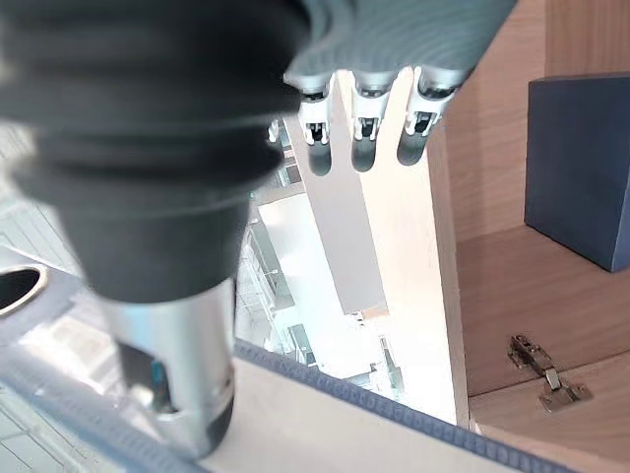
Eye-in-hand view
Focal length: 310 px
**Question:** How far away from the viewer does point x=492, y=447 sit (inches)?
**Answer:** It's 4.3 in away.

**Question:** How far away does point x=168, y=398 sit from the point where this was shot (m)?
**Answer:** 0.077 m, roughly.

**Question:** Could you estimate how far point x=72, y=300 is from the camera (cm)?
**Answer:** I'd estimate 16.1 cm.

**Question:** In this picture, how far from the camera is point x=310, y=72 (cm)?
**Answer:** 8.7 cm from the camera.

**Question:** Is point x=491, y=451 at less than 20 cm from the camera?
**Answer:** Yes.

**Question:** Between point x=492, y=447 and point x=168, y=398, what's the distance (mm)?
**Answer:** Close to 110 mm.

